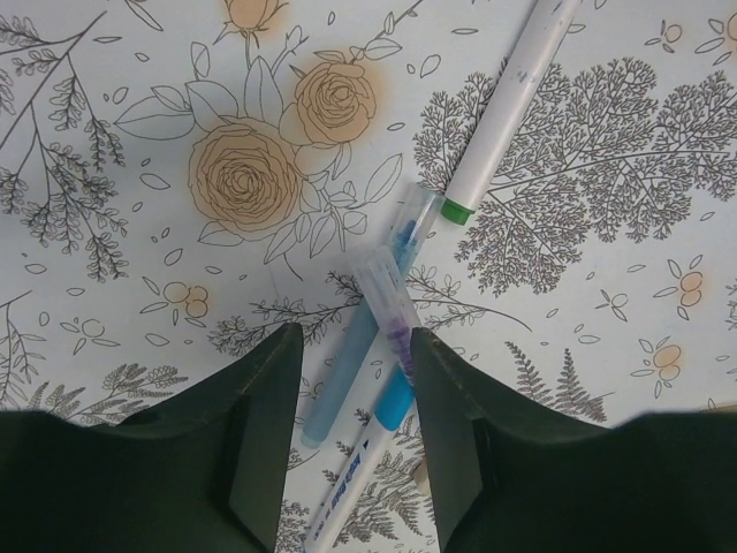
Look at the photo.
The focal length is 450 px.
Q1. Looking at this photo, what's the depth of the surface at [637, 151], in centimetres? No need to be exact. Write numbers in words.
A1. seventeen centimetres

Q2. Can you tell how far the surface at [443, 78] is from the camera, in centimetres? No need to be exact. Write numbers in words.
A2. fifteen centimetres

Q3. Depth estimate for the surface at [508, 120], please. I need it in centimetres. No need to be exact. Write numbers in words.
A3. fifteen centimetres

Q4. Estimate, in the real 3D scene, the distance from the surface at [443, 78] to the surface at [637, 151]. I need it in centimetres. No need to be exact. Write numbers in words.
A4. eight centimetres

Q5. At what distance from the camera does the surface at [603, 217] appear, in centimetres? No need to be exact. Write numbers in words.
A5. eighteen centimetres

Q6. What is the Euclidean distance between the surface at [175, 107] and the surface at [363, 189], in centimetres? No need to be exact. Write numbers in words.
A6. seven centimetres

